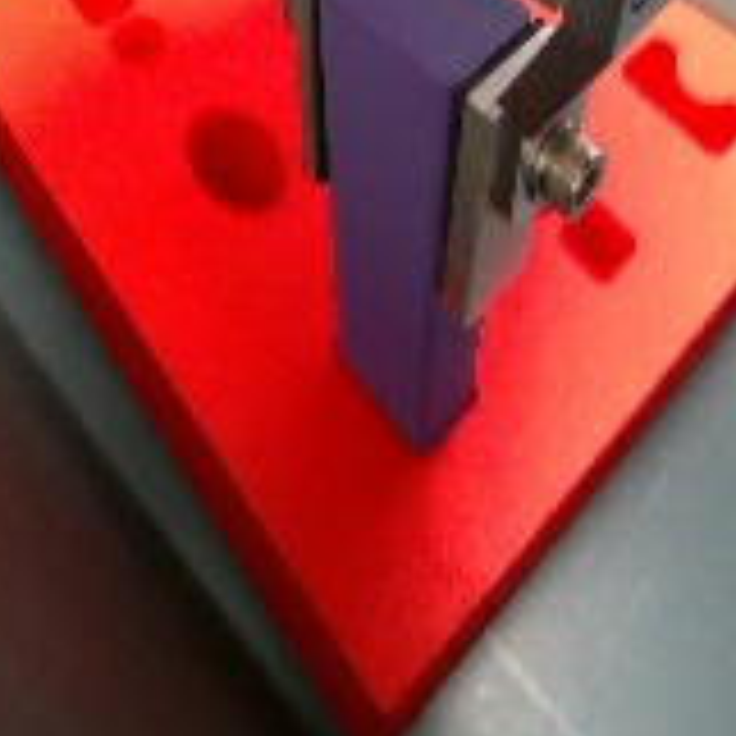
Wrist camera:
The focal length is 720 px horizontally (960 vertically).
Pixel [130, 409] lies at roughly 235 mm from the camera.
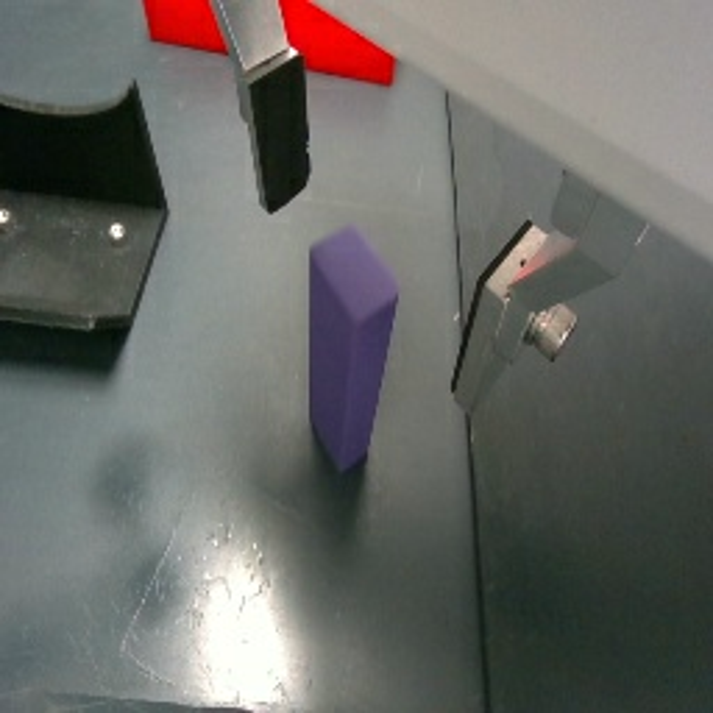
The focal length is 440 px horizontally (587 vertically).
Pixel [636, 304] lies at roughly 198 mm from the camera.
